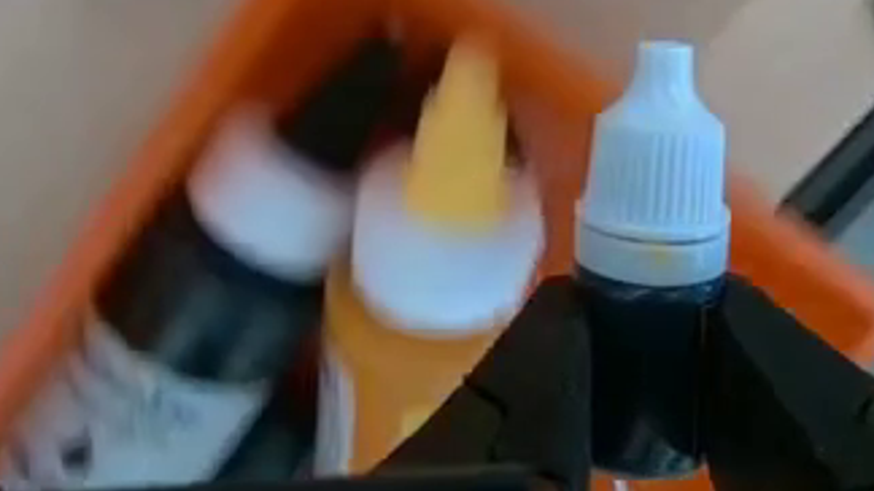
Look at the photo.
> For a 3 centimetres opening, is the white cap at 651,211 narrow enough?
Yes
> So how long's the white cap at 651,211? [cm] Spell it out.
Three centimetres
